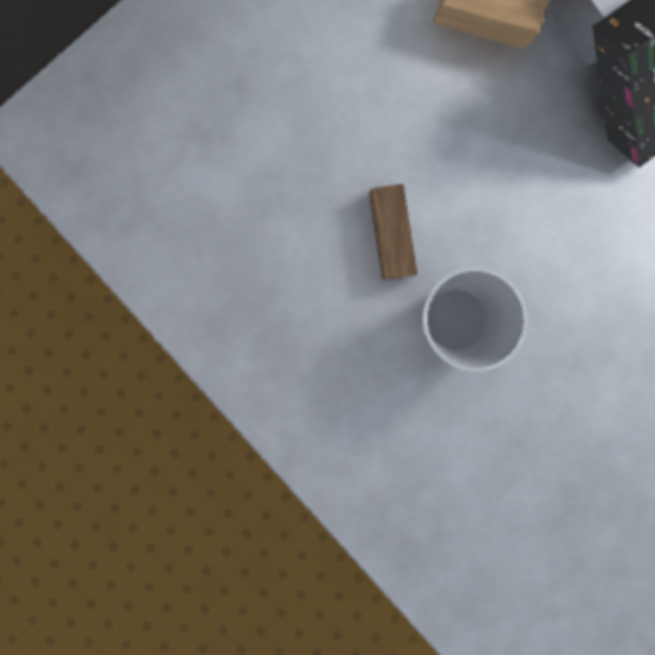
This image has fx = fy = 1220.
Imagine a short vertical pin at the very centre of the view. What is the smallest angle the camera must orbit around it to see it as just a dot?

3°

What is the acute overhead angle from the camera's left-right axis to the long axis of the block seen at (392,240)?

82°

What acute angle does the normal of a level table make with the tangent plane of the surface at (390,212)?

90°

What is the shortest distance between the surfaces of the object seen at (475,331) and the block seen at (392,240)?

22 mm

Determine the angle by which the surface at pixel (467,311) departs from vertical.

89°

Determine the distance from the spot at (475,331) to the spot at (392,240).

123 mm

